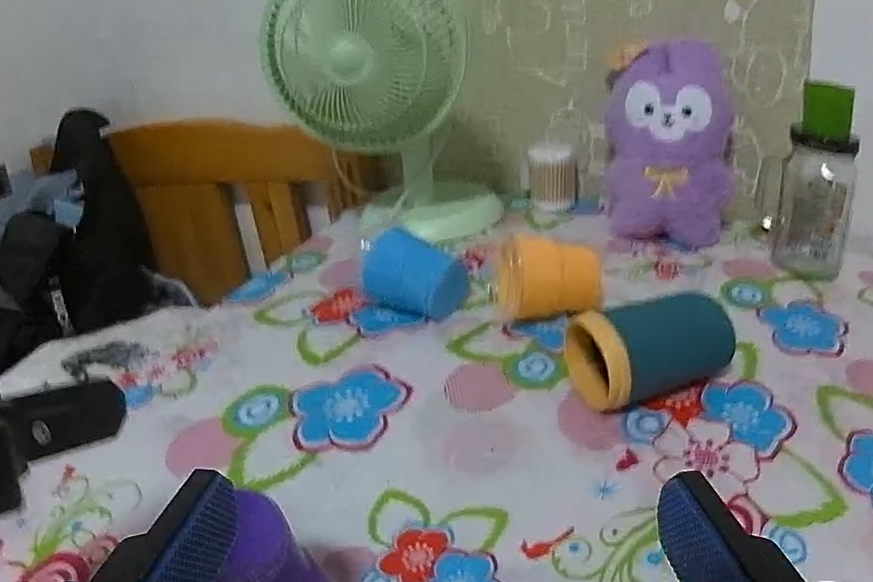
With y measured downward from the top of the image, whose center has the lower y number, the purple plush toy or the blue cup near [411, 276]?
[A] the blue cup [B] the purple plush toy
B
Which half of the frame is the better place to drop a tool that must not touch the purple plush toy, left or right?
[A] left [B] right
A
Measuring each object's horizontal distance from the right edge of the image, which is closer, the purple plush toy or the green fan?
[A] the green fan [B] the purple plush toy
B
Which way should I push the blue cup near [411, 276] to get it closer to the orange cup near [546, 276]: left or right, from the camera's view?
[A] right [B] left
A
If you subtract the horizontal image position of the green fan from that of the orange cup near [546, 276], measured from the left edge, is the result positive?
[A] yes [B] no
A
